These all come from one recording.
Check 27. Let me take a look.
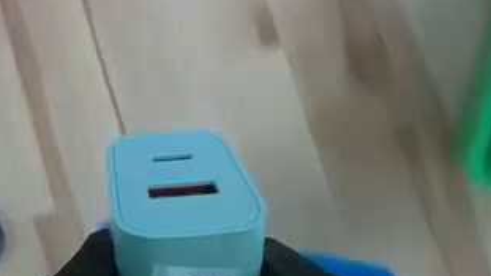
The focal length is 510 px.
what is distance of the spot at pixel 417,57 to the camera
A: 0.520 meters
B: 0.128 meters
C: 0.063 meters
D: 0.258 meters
D: 0.258 meters
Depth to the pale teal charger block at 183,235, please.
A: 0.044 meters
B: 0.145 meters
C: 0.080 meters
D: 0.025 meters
C: 0.080 meters
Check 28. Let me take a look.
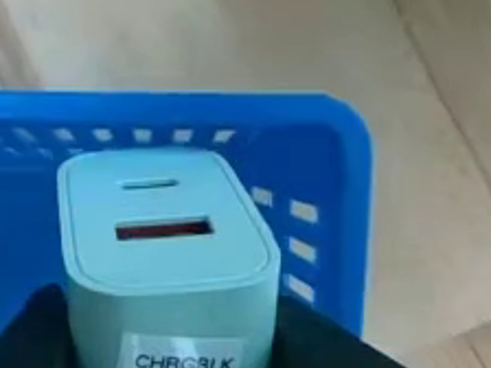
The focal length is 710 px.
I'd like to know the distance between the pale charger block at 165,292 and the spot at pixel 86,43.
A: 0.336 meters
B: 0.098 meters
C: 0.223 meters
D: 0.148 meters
B: 0.098 meters
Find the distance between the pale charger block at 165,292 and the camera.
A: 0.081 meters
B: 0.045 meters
A: 0.081 meters
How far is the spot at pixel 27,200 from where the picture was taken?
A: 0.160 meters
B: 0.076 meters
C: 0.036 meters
A: 0.160 meters
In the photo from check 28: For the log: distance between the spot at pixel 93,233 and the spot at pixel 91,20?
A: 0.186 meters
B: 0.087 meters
B: 0.087 meters
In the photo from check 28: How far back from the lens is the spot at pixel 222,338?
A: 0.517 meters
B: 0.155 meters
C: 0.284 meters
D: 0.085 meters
D: 0.085 meters
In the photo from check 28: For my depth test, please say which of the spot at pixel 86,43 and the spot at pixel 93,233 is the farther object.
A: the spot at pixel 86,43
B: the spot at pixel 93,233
A: the spot at pixel 86,43
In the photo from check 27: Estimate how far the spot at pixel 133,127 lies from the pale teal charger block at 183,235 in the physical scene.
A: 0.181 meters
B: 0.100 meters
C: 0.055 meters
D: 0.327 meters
A: 0.181 meters
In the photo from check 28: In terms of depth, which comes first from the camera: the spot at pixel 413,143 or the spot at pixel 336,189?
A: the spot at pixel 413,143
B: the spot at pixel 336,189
B: the spot at pixel 336,189
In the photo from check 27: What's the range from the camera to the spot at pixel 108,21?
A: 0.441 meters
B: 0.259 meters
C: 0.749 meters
B: 0.259 meters
